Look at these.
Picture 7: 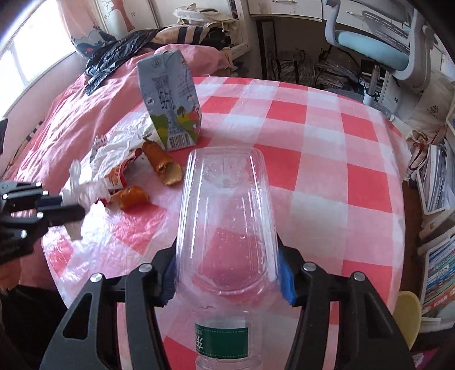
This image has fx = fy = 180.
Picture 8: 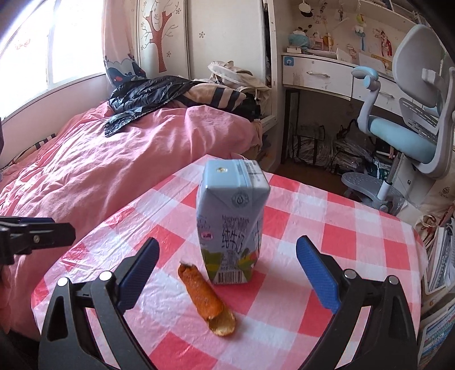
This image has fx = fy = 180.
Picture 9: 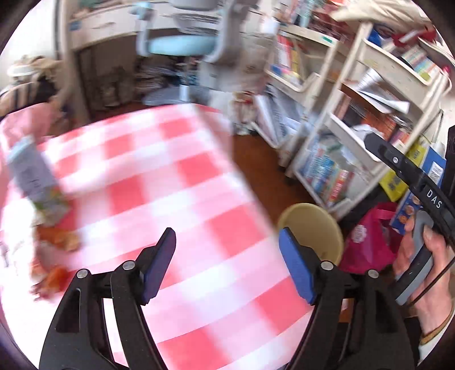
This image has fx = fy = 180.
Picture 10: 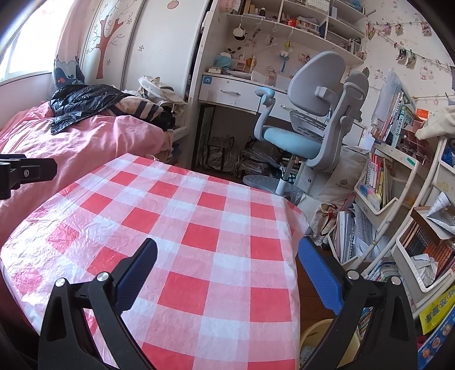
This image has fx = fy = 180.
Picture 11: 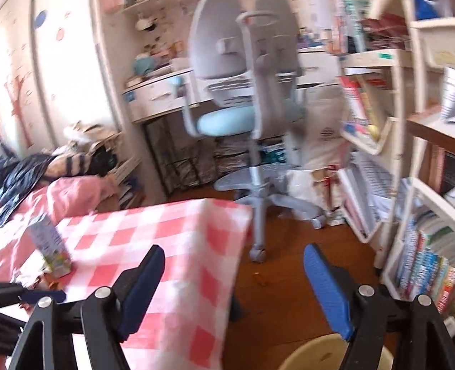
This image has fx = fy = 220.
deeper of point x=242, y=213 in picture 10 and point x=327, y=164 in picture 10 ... point x=327, y=164 in picture 10
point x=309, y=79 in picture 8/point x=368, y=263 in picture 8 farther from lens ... point x=309, y=79 in picture 8
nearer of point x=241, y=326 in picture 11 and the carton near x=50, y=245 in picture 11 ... the carton near x=50, y=245 in picture 11
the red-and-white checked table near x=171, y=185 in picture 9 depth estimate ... 9.1 inches
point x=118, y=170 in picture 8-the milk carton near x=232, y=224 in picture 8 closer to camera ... the milk carton near x=232, y=224 in picture 8
